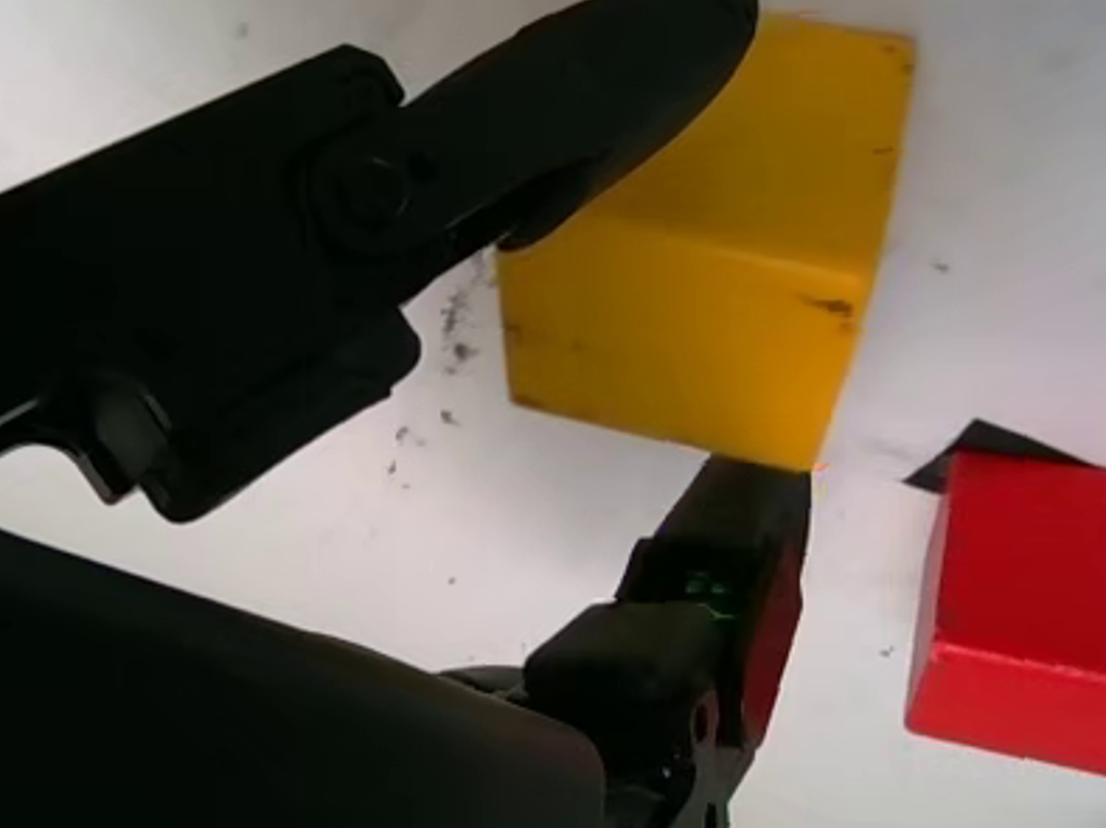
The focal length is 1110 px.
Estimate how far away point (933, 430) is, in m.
0.228
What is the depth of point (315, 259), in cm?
8.7
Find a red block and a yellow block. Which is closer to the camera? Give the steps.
Red block: pixel (1065, 613), depth ≈ 20.3 cm
Yellow block: pixel (708, 268), depth ≈ 14.1 cm
Comparison: 14.1 < 20.3
Answer: yellow block
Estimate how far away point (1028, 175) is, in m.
0.173
